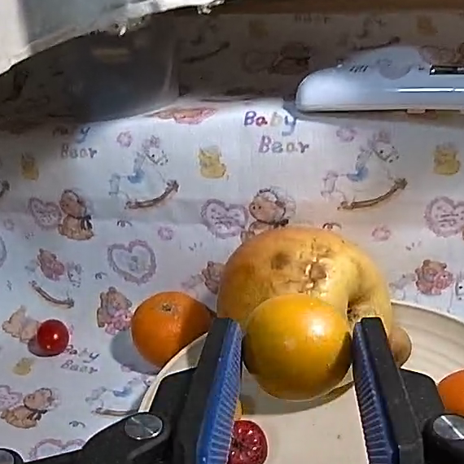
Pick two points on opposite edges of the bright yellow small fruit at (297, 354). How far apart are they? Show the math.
Real span ≈ 2.8 cm
Edge pixels: (297, 293), (297, 400)
Span in pixels = 400 − 293 = 107 px
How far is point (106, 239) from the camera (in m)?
0.31
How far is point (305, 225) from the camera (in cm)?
28.9
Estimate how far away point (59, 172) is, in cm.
29.9
